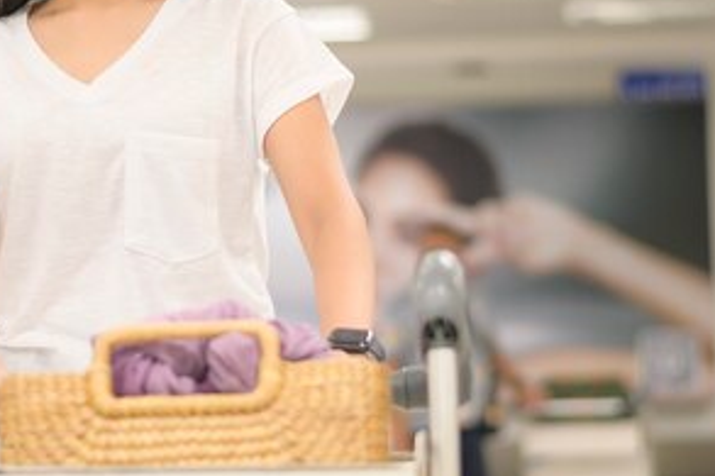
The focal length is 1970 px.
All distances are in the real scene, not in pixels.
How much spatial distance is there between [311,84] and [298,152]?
2.6 inches

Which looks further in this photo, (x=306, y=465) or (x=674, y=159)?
(x=674, y=159)

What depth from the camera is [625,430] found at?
30.3 feet

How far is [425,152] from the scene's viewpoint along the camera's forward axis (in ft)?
48.4

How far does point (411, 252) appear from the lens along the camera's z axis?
14.7m

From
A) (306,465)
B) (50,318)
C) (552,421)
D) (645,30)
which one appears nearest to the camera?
(306,465)

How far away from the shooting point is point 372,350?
1.61 metres

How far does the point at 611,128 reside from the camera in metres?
14.6

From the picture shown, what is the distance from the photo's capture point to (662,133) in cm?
1467

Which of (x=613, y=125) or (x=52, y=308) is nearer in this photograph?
(x=52, y=308)

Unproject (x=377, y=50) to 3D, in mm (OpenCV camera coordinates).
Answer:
(142, -1364, 14266)

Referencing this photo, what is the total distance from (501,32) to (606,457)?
207 inches

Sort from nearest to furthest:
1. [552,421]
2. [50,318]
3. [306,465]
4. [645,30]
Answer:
[306,465], [50,318], [552,421], [645,30]

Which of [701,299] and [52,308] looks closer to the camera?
[52,308]

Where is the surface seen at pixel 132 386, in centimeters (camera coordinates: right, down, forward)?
(-17, 11, 149)

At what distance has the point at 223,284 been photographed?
185 centimetres

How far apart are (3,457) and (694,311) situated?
13247mm

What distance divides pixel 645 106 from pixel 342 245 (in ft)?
42.8

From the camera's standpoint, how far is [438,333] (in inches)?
63.2

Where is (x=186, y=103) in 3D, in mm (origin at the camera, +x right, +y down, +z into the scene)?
(-160, -126, 1842)

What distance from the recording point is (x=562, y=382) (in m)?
9.45

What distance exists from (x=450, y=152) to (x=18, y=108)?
510 inches

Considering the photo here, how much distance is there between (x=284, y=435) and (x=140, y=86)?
522mm
